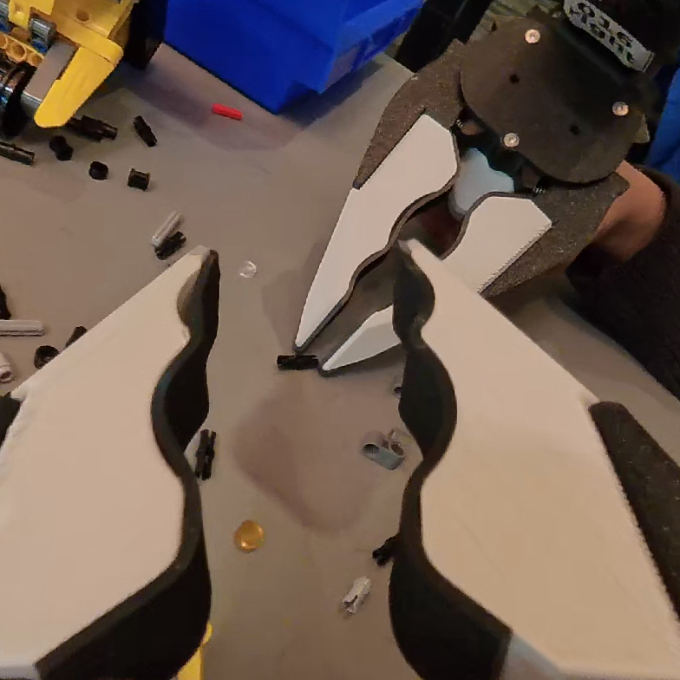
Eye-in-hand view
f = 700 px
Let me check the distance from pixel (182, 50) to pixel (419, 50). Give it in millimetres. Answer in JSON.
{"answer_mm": 1394}
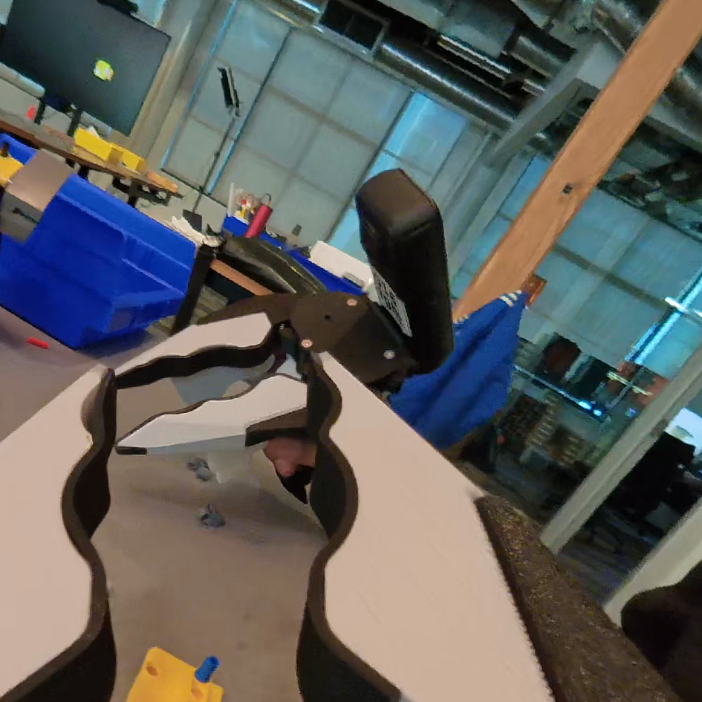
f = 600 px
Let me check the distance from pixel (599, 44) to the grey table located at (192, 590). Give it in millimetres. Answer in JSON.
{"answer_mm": 4466}
